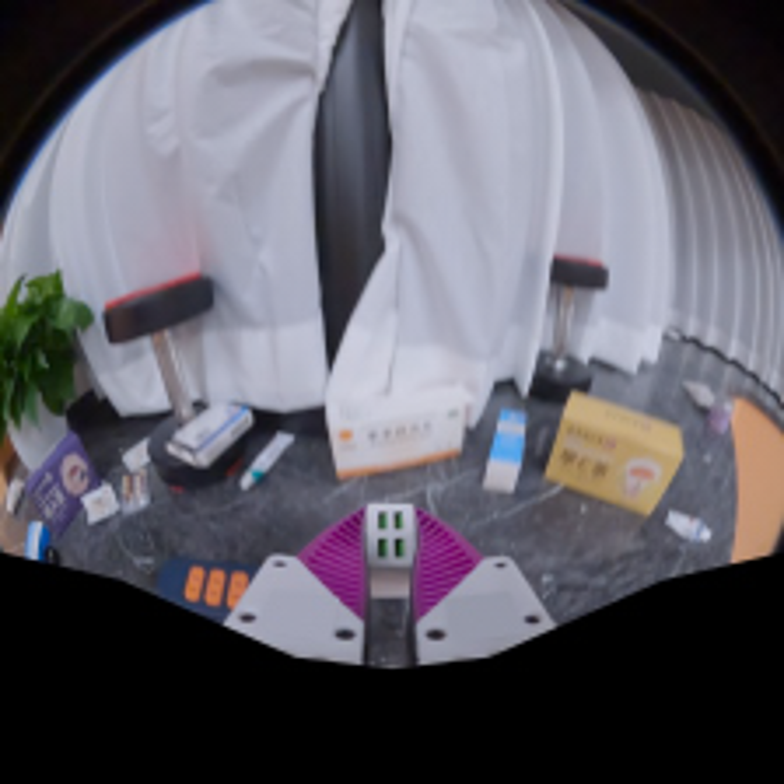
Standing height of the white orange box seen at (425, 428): 8 cm.
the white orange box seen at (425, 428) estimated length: 17 cm.
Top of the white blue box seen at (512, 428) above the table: 4 cm.
